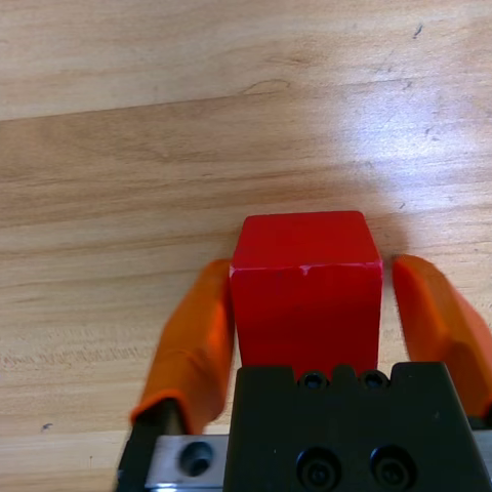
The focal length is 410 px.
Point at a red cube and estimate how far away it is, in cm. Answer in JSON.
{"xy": [304, 297], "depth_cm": 10.7}
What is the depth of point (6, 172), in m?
0.134
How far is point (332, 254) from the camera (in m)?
0.108
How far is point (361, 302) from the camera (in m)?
0.107
